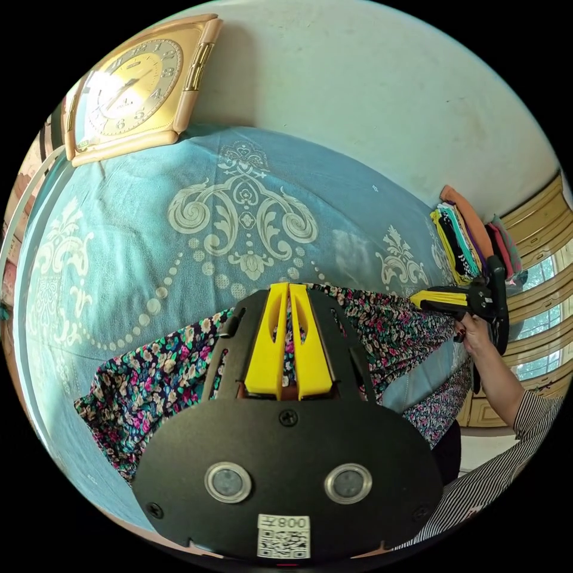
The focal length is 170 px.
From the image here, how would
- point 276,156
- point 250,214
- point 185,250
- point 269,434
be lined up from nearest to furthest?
1. point 269,434
2. point 185,250
3. point 250,214
4. point 276,156

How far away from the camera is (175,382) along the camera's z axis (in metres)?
0.157

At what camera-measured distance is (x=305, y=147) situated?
36.0cm

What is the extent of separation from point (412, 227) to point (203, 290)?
63.6 centimetres

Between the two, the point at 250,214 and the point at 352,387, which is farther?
the point at 250,214

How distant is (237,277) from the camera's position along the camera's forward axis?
22.1 cm

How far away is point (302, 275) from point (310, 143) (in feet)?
1.385

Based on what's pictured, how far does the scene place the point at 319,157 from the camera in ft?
1.201

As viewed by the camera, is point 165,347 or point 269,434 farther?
point 165,347

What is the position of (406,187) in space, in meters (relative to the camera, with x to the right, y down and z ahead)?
(0.532, -0.461, 0.555)

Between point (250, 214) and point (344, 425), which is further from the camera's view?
point (250, 214)

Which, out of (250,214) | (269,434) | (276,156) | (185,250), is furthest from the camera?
(276,156)

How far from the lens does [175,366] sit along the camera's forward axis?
162mm

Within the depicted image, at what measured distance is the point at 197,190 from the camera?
0.754ft

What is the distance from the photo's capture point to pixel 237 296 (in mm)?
215

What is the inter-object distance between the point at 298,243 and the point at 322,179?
205mm

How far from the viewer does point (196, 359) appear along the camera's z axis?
17.4 cm

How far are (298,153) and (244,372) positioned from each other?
18.62 inches

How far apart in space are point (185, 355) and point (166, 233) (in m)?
0.171

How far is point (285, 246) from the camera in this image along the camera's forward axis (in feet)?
0.852

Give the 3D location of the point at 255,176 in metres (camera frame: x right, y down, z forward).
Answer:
(-0.061, -0.217, 0.276)

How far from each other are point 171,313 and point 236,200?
20.0 centimetres

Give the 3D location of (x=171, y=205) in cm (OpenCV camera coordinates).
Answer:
(-18.3, -13.6, 20.8)
